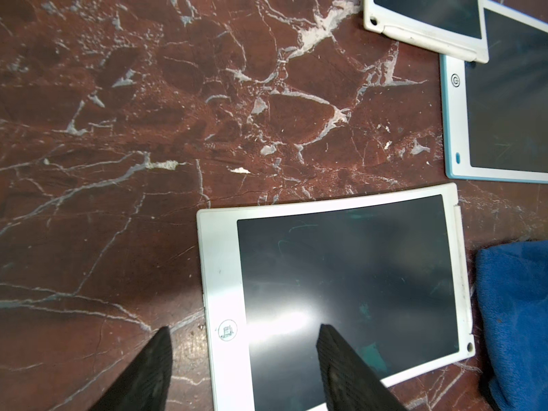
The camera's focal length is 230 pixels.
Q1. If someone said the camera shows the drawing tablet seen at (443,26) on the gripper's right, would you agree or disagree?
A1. Agree

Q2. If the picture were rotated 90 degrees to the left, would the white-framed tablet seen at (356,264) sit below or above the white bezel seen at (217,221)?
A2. Above

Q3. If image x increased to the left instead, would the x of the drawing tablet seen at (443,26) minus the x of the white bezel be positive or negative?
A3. Negative

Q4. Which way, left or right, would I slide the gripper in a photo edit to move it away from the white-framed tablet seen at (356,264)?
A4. Left

